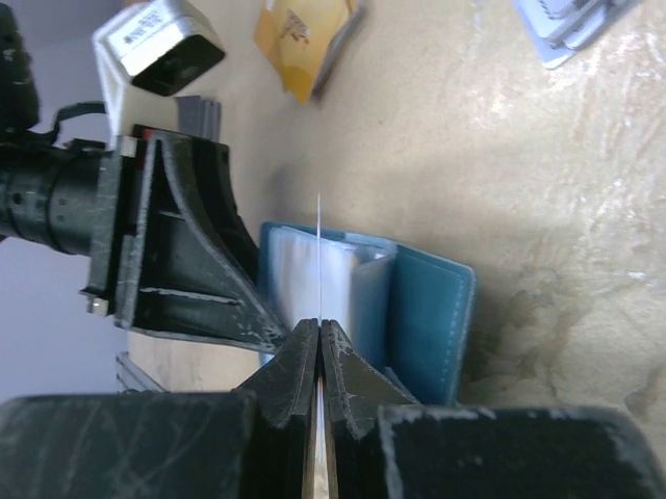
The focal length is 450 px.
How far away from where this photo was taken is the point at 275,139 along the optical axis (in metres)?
0.288

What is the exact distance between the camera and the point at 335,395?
0.083 metres

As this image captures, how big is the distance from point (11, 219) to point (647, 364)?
28.5cm

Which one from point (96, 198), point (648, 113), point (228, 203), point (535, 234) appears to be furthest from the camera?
point (228, 203)

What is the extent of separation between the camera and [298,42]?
240mm

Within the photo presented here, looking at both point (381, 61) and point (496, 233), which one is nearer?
point (496, 233)

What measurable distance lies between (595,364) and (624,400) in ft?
0.038

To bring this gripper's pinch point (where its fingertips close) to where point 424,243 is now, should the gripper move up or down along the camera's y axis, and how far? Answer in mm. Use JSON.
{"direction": "up", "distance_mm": 30}

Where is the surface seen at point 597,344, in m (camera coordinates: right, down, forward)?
(0.076, 0.027, 0.129)

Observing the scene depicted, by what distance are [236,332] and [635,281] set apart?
17.5 centimetres

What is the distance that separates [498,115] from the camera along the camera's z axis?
155 mm

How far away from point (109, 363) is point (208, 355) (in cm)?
42.9

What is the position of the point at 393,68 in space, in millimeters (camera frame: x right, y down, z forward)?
(26, -79, 198)

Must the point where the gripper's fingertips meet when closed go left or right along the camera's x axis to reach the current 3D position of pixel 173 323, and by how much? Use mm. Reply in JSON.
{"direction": "left", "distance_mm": 79}

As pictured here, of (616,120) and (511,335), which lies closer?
(616,120)

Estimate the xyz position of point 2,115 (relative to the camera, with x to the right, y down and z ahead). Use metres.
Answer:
(-0.162, -0.066, 0.218)

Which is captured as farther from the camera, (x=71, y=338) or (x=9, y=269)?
(x=71, y=338)

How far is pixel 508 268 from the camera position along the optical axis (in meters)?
0.153

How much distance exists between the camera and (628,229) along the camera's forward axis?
0.402ft

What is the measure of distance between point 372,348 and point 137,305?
0.429ft

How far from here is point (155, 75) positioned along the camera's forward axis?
0.216 meters

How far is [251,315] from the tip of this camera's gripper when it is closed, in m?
0.091

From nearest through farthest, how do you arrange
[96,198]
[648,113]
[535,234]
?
[648,113], [535,234], [96,198]

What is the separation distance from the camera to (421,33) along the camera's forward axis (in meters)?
0.184

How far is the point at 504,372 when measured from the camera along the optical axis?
15.4 cm

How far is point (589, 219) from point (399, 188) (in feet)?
0.267

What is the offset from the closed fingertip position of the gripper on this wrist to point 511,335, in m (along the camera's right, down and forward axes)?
(0.064, 0.001, 0.004)
